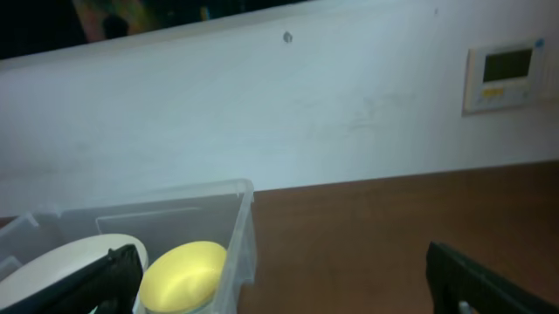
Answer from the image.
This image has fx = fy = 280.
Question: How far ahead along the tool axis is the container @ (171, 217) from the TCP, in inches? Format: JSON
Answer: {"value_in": 12.5}

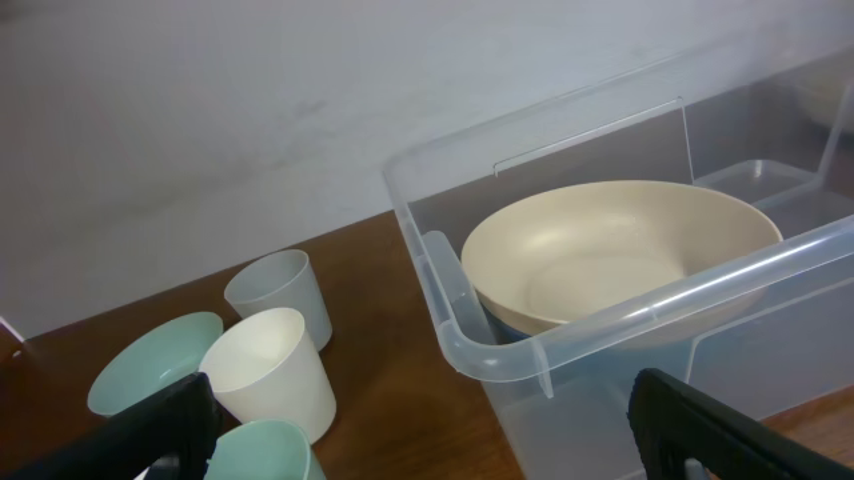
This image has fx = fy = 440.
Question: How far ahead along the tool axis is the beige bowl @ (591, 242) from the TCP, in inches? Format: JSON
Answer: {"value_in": 10.4}

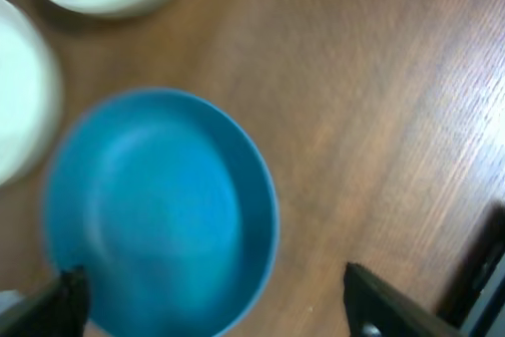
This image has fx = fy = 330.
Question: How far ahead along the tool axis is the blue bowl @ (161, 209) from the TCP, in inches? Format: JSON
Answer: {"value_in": 7.0}

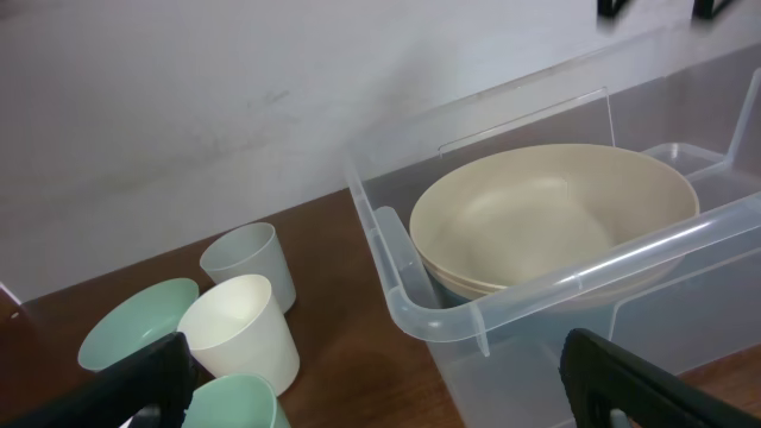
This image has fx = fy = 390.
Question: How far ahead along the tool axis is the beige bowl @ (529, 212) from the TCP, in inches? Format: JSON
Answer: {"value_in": 10.5}

